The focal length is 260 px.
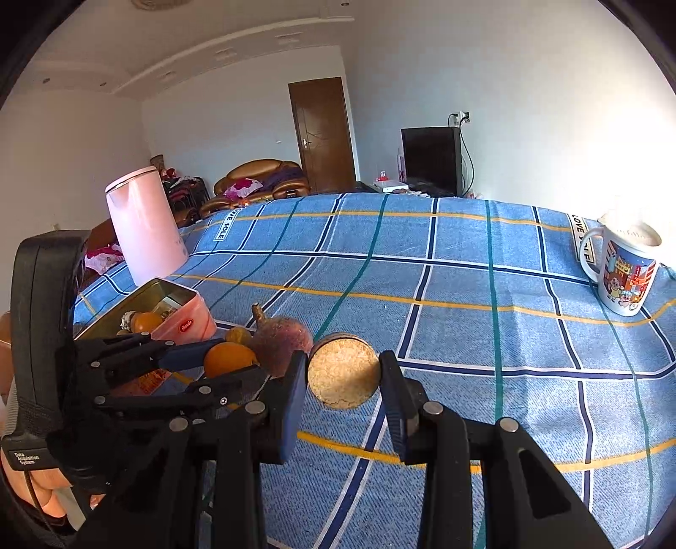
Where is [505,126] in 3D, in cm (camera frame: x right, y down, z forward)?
(85.1, -85.4, 94.5)

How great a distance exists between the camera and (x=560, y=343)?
0.547 feet

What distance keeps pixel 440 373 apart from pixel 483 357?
3.9 centimetres

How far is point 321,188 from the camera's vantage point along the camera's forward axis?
425.7 centimetres

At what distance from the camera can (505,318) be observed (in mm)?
207

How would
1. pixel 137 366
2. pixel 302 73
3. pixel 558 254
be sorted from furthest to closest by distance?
pixel 302 73 → pixel 558 254 → pixel 137 366

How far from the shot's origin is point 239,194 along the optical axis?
3118 mm

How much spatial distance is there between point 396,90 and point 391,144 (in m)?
0.68

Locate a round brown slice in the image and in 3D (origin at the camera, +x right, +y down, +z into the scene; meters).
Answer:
(343, 372), at (0.001, 0.035, 0.108)

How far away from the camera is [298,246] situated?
0.39 metres

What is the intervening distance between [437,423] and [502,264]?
278mm

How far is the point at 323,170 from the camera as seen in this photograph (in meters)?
4.11

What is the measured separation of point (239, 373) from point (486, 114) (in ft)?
5.34

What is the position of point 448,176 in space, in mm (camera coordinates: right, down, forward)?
(668, -713, 1403)

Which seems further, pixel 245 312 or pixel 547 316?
pixel 245 312

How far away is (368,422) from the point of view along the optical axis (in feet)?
0.51

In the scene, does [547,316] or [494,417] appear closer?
[494,417]

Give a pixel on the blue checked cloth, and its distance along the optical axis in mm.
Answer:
[444, 275], 285 mm

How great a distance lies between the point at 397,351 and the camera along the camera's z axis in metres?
0.20
